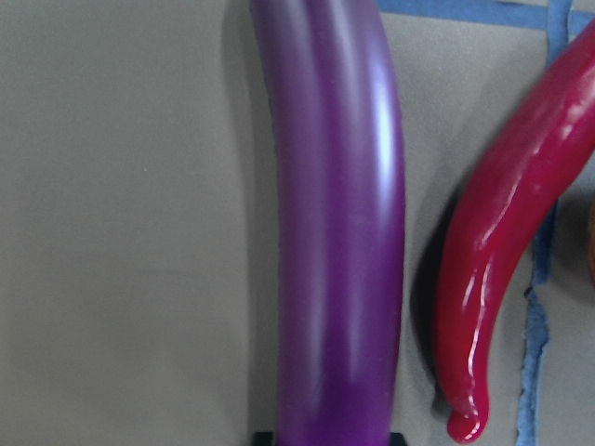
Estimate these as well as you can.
Measured in 3D, the distance from pixel (386, 350) to pixel (458, 183) is 2.9 inches.
Looking through the camera, pixel (91, 420) is about 6.3 inches away.
Of pixel (306, 327) and pixel (29, 41), the camera is closer to pixel (306, 327).
In camera coordinates, pixel (526, 42) has a depth of 6.7 inches.
Measured point to point, pixel (306, 327) and pixel (91, 420) are 3.7 inches apart.
Relative to the camera, pixel (458, 183) sits at a depth of 6.6 inches.
Pixel (224, 133) is at a depth of 6.5 inches.
